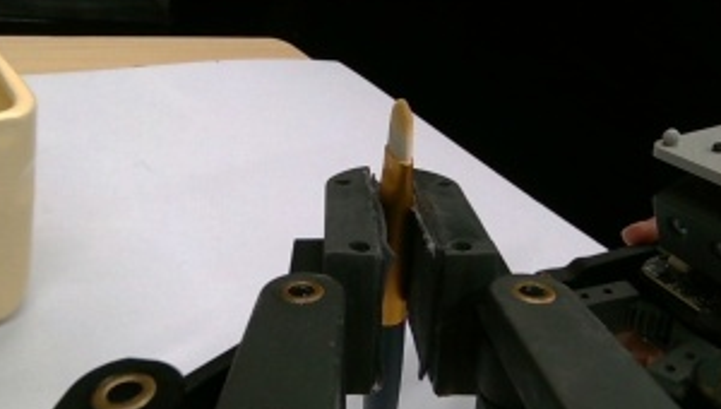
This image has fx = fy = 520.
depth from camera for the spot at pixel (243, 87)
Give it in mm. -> ~501 mm
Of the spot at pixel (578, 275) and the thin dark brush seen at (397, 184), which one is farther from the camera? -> the spot at pixel (578, 275)
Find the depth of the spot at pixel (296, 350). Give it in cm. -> ~6.2 cm
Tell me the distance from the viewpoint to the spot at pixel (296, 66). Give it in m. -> ~0.591 m
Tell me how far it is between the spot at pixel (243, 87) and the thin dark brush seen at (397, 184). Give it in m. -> ~0.430 m
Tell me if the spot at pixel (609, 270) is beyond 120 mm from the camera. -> yes
